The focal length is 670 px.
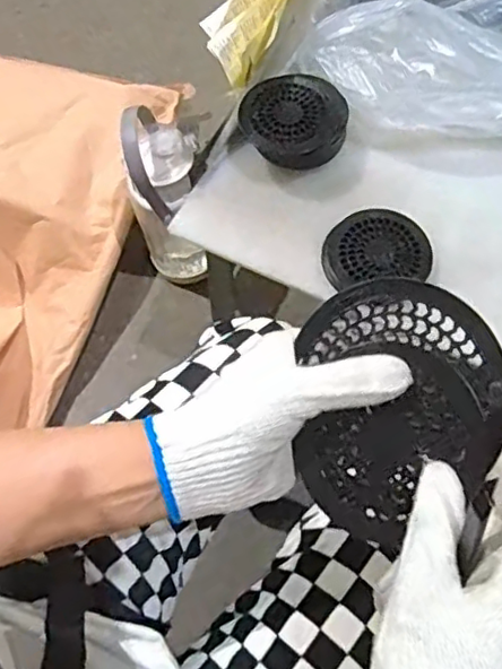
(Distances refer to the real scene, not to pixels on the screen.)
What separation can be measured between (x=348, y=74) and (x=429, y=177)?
0.142m

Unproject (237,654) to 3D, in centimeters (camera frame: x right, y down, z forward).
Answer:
(-0.6, 21.6, 51.8)

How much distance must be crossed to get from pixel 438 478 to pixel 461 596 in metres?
0.052

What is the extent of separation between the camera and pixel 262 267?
67.6 cm

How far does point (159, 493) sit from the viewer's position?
1.217ft

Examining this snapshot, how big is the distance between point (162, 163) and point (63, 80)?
399 millimetres

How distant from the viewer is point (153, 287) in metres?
1.089

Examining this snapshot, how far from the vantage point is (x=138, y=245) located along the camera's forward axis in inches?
43.92

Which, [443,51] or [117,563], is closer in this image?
[117,563]

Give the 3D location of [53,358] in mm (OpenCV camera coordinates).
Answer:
(-281, 25, 1010)

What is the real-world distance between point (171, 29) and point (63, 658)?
1220 millimetres

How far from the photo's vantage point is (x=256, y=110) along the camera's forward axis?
0.657 metres

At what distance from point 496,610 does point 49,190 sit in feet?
2.872

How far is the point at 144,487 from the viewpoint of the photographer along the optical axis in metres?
0.370

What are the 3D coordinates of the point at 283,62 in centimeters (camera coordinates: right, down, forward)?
(3.6, -31.5, 72.5)

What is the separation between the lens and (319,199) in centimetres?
68.8

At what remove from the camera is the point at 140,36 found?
1.316 meters

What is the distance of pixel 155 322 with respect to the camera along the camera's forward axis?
3.518 feet
